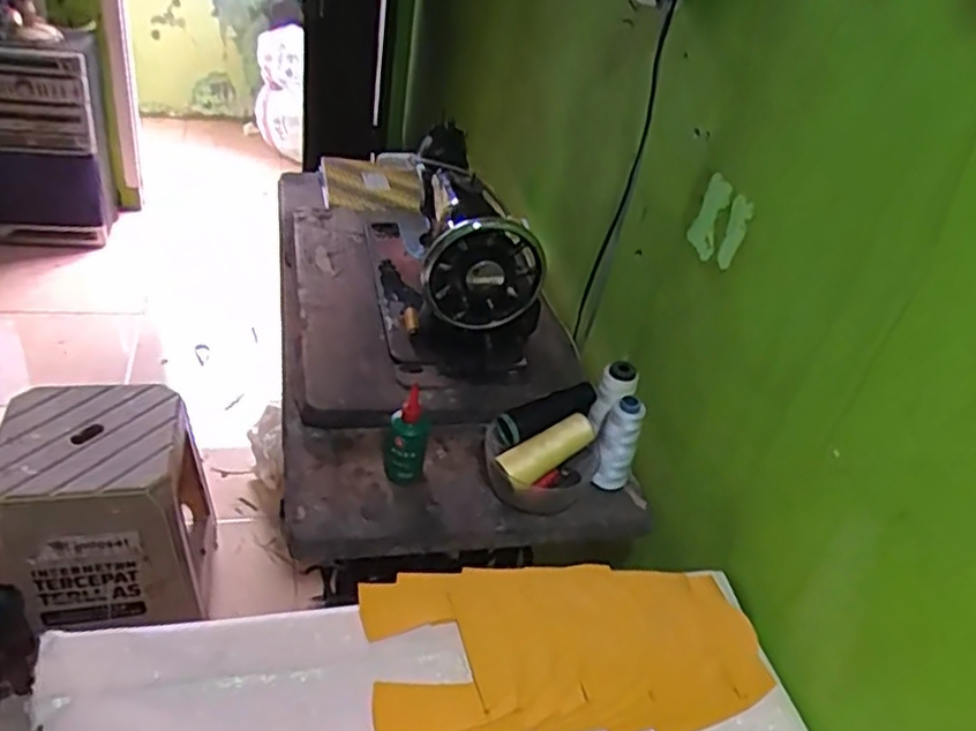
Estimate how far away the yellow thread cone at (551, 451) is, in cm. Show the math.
Edge pixels: (506, 475), (593, 427)
Physical size: about 10.5 cm
Size in the image = sqrt((593 - 506)^2 + (475 - 427)^2) = 99 px
Focal length: about 770 px
Distance = focal length * physical size / size in the image = 770 * 10.5 / 99 = 81.7 cm
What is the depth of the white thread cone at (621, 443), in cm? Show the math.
Edge pixels: (629, 395), (605, 490)
Physical size: about 10.6 cm
Size in the image = sqrt((629 - 605)^2 + (490 - 395)^2) = 98 px
Distance = focal length * physical size / size in the image = 770 * 10.6 / 98 = 83.3 cm
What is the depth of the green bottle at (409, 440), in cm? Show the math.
Edge pixels: (416, 384), (398, 484)
Physical size: about 10.7 cm
Size in the image = sqrt((416 - 398)^2 + (484 - 384)^2) = 102 px
Distance = focal length * physical size / size in the image = 770 * 10.7 / 102 = 80.8 cm
